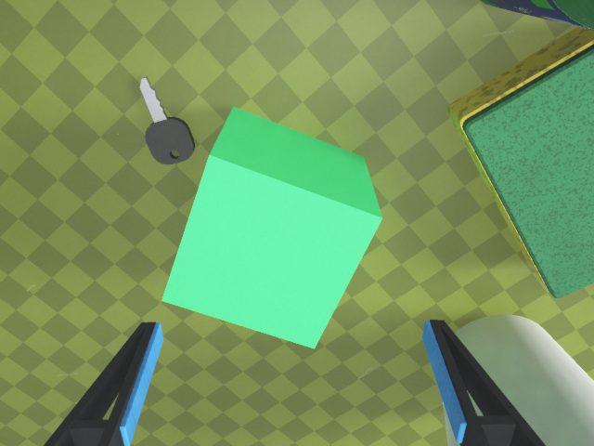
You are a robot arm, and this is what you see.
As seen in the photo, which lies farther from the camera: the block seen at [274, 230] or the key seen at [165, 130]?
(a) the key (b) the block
a
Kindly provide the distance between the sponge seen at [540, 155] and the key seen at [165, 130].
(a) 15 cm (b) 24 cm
a
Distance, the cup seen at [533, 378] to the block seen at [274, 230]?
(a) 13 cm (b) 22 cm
a
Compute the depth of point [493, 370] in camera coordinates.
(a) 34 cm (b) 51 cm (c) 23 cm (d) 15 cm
c
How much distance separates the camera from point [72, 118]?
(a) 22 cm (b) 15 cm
a
